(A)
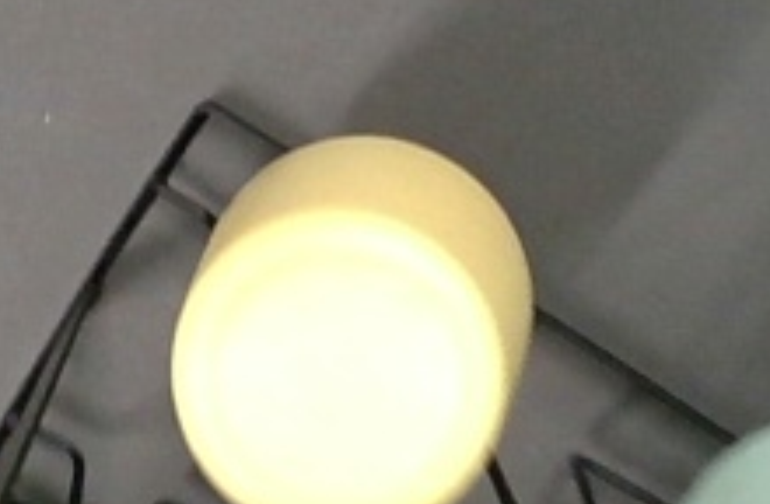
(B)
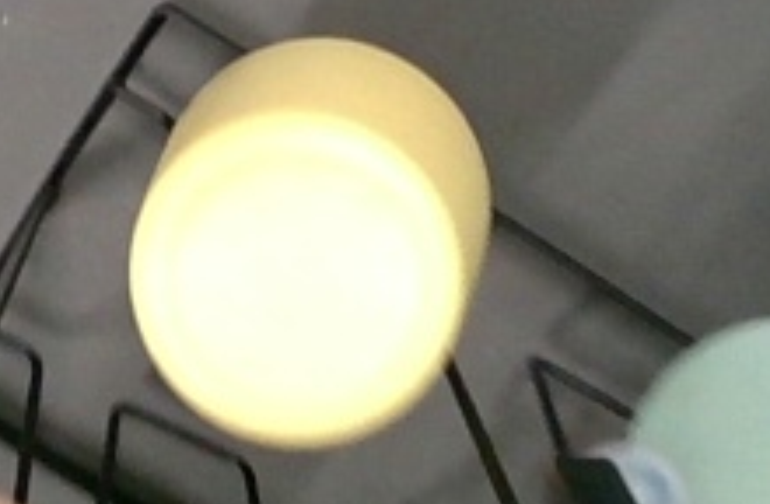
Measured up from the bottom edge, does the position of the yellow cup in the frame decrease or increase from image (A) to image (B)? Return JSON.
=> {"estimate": "increase"}
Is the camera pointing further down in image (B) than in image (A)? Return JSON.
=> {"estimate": "yes"}
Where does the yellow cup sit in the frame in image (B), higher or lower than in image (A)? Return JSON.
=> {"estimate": "higher"}
